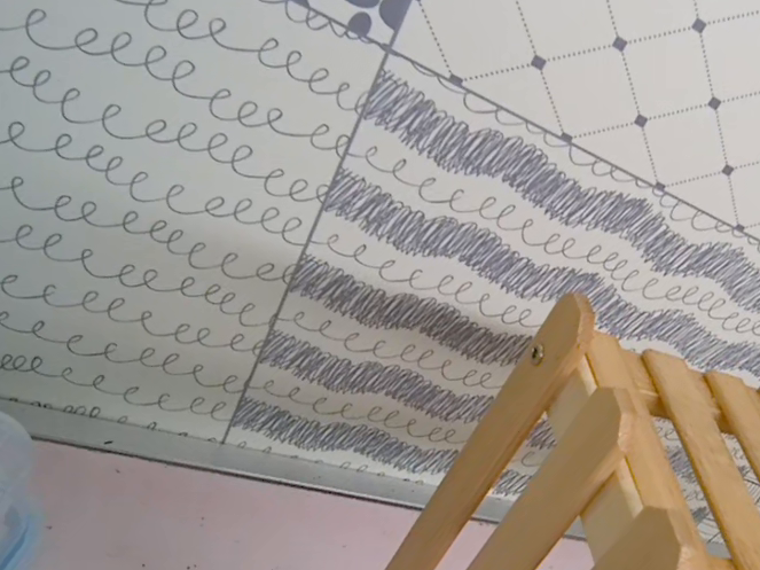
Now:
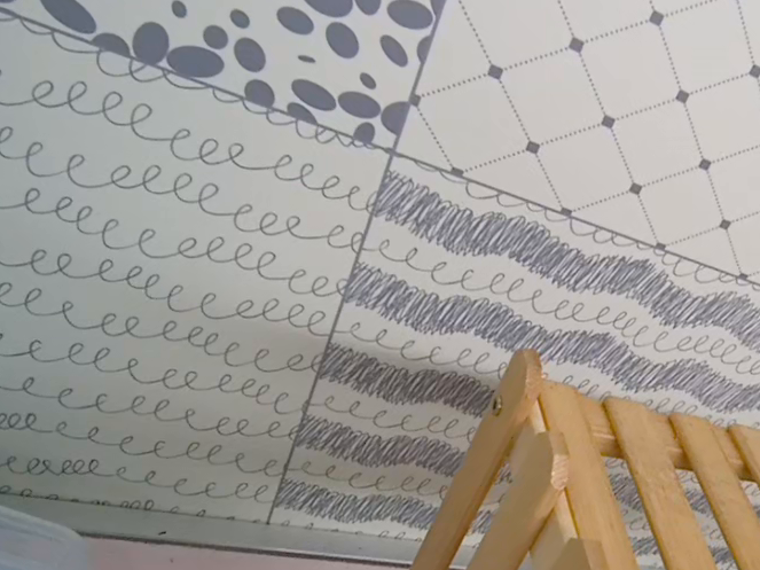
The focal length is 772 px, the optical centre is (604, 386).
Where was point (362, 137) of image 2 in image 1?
[357, 28]
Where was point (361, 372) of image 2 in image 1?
[336, 288]
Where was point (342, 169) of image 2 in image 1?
[332, 61]
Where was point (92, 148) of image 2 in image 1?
[55, 4]
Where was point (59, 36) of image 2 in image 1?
out of view
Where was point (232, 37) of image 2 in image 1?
out of view
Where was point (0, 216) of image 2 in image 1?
out of view
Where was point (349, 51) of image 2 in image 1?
out of view
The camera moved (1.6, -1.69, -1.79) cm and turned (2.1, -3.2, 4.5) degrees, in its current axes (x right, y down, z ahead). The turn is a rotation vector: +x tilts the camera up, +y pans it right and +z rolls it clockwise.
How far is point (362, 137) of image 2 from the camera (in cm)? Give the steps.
In image 1: (357, 28)
Lens distortion: small, but non-square pixels can throw off triangulation
Estimated depth: about 39.8 cm
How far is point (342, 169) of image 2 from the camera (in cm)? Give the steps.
In image 1: (332, 61)
Lens distortion: small, but non-square pixels can throw off triangulation
Estimated depth: about 40.5 cm
